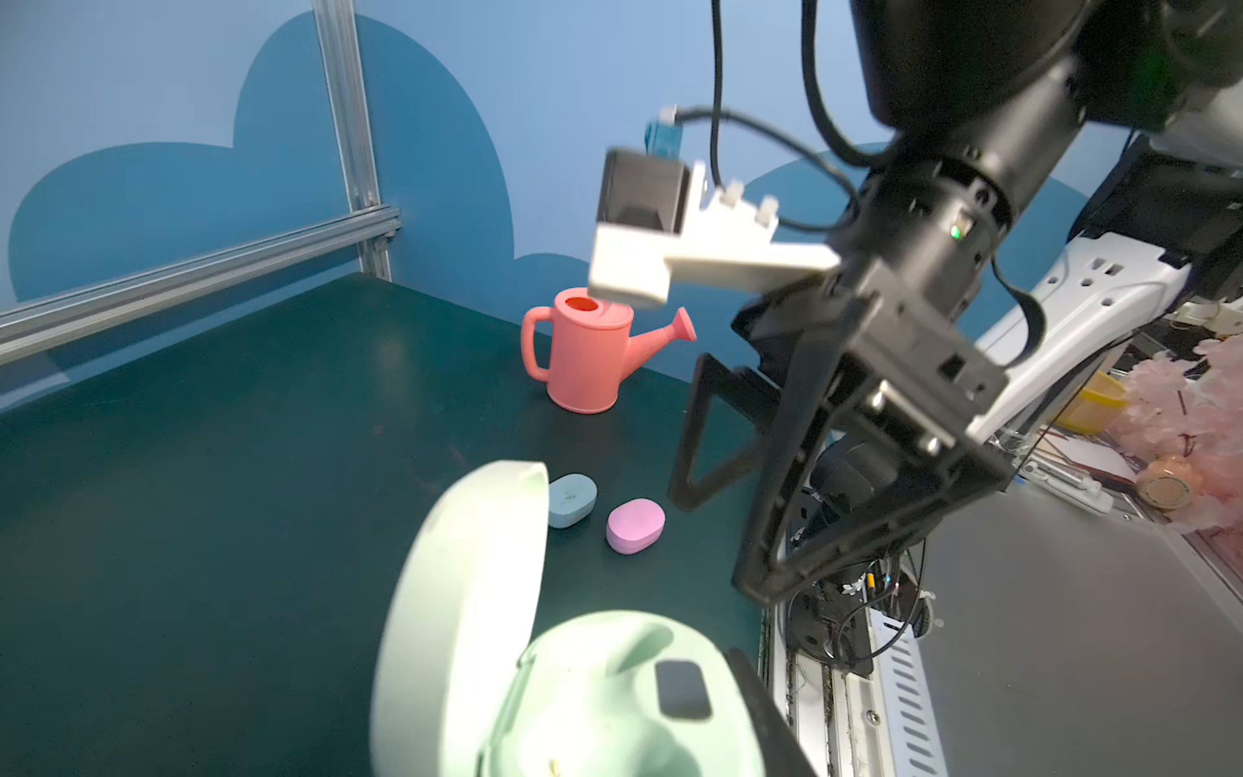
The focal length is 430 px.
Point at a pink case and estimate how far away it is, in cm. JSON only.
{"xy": [635, 525], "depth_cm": 39.9}
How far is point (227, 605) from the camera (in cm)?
30.7
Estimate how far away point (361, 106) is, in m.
0.59
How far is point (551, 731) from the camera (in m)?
0.08
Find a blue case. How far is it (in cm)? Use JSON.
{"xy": [571, 499], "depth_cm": 40.3}
